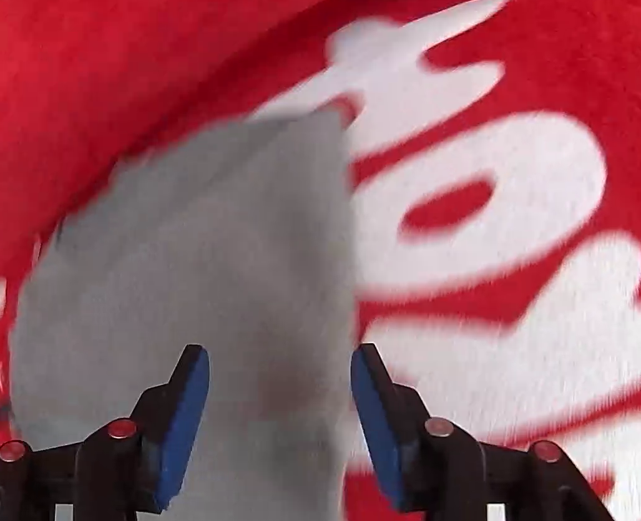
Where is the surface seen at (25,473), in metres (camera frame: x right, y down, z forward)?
(-0.059, 0.045, 0.053)

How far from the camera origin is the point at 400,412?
87 mm

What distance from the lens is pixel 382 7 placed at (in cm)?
19.3

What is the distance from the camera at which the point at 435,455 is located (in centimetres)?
7.3

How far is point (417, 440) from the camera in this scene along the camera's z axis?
77mm

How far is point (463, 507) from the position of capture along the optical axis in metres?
0.055

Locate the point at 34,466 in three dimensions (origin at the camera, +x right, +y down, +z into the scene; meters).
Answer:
(-0.062, 0.047, 0.060)

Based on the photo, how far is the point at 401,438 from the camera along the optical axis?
7.8 centimetres

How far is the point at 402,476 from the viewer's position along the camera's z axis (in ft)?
0.233

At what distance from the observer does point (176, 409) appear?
86 mm

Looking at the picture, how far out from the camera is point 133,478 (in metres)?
0.064
